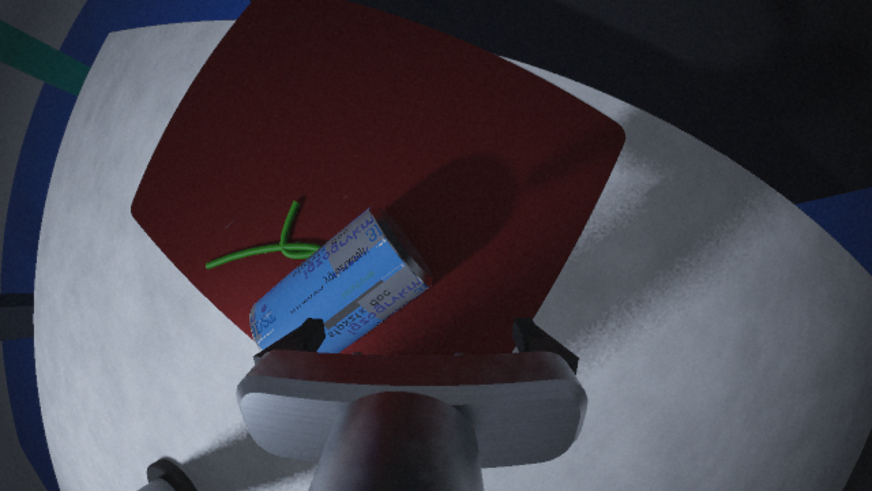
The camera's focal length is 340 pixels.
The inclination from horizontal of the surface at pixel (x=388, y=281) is 31 deg.
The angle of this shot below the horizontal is 84 deg.
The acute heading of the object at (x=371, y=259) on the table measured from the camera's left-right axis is 37 deg.
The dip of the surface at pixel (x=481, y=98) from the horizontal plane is 0 deg.
